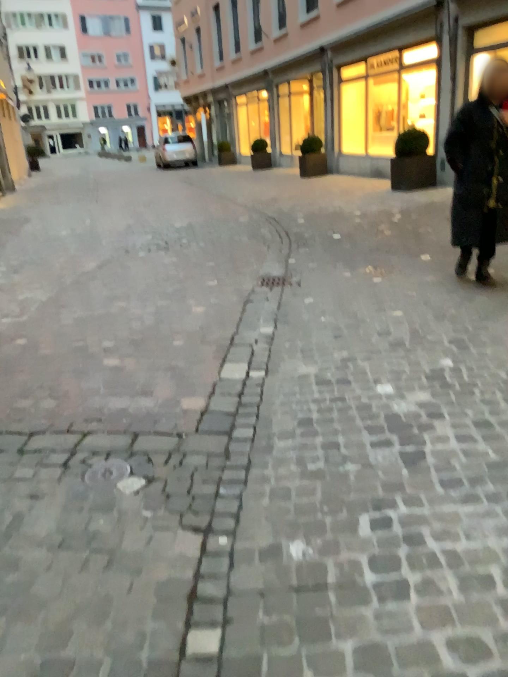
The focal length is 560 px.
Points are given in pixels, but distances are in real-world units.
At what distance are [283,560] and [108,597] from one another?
526 mm

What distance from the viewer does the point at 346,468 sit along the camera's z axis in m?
2.14

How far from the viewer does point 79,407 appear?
279 cm

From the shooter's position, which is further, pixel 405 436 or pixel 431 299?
pixel 431 299

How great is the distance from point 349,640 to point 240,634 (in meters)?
0.28

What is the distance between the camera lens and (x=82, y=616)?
5.11 ft

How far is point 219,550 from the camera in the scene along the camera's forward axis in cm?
180

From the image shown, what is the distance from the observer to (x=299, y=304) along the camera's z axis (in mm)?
4129

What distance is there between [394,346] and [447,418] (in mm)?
876

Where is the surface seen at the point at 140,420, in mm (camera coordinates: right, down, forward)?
(-532, 422, 2633)

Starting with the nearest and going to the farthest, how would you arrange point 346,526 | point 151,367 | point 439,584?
point 439,584
point 346,526
point 151,367

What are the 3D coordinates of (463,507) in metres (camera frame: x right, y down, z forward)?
(0.69, 0.58, 1.83)

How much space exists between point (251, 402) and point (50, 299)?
274 centimetres

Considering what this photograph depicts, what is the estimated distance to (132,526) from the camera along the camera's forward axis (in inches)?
75.6

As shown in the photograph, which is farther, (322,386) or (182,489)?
(322,386)

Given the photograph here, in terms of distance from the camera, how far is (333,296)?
4.23 metres

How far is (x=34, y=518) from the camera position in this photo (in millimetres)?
1979

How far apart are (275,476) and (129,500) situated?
1.81 feet

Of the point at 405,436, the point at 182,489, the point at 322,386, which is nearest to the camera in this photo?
the point at 182,489

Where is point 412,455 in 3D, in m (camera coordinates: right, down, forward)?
(0.62, 0.48, 2.16)

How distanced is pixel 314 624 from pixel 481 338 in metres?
2.31

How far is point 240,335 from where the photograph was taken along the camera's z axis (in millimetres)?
3625

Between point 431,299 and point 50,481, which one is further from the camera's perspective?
point 431,299
